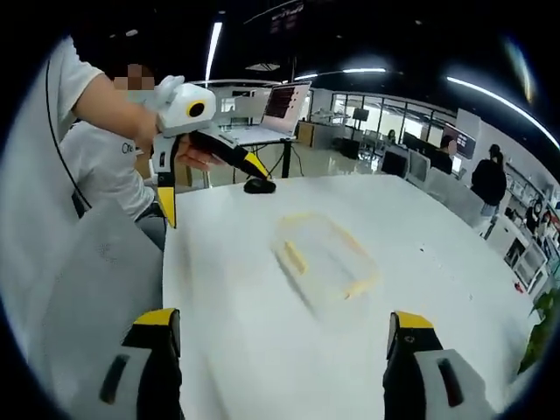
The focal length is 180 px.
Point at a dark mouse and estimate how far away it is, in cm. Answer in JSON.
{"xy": [257, 185], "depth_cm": 56.1}
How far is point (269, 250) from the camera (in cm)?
36.4
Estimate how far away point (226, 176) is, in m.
2.49
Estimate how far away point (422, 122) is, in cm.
337.2
